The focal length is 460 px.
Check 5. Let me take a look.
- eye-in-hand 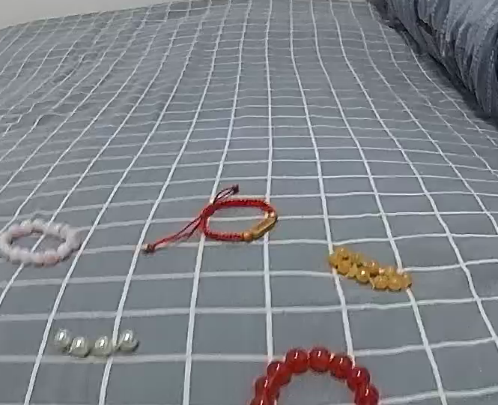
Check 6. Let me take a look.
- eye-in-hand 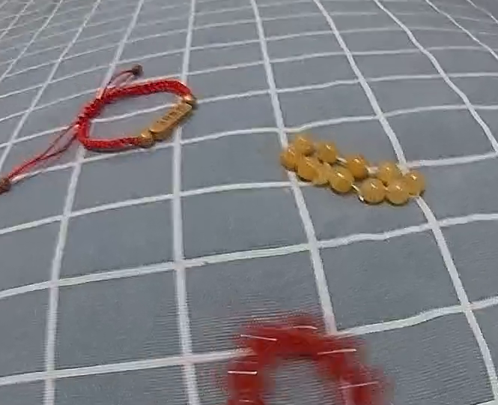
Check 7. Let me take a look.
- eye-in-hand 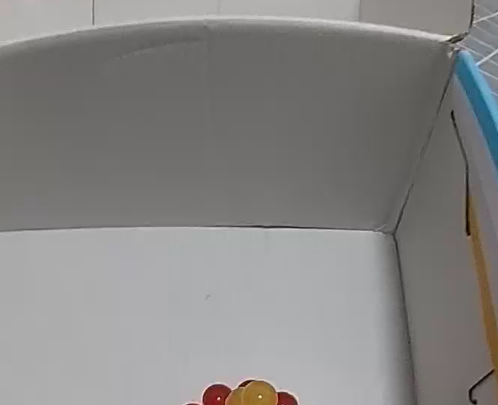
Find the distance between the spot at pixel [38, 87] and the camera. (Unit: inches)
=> 7.0
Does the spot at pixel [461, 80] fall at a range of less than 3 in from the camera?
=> no
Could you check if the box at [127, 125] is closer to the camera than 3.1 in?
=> no
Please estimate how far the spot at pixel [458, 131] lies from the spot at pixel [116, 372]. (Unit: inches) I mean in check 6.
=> 7.4
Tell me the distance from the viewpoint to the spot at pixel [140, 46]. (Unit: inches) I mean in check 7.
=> 6.6
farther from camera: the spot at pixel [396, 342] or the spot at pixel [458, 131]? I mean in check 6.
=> spot at pixel [458, 131]
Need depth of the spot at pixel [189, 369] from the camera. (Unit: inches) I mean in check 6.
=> 5.5
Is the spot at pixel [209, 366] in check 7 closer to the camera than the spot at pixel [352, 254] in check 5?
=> yes
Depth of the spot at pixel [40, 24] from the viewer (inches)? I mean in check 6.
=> 16.2
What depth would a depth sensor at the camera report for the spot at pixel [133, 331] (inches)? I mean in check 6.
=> 5.9
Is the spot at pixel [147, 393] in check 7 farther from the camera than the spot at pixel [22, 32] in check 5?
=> no
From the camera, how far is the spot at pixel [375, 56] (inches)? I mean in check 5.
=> 33.9
